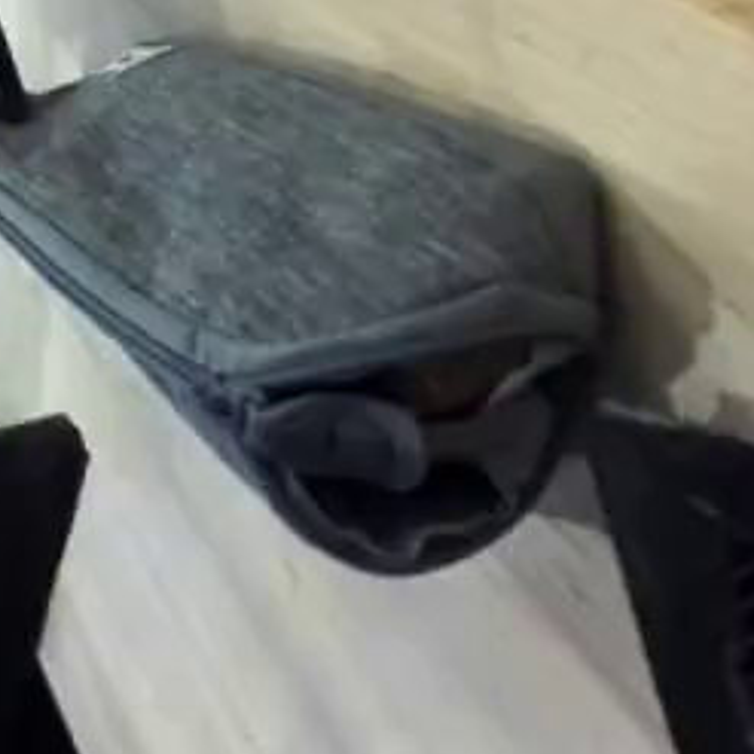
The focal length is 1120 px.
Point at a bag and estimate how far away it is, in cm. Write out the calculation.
Position in the image: (291, 227)
Edges: (163, 389), (443, 108)
Apparent size = sqrt((443 - 163)^2 + (389 - 108)^2) = 397 px
Physical size ≈ 8.8 cm
Depth = focal length * physical size / apparent size = 1120 * 8.8 / 397 = 24.8 cm
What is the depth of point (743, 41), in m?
0.206
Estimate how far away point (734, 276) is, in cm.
21.2
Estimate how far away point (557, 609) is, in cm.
26.0
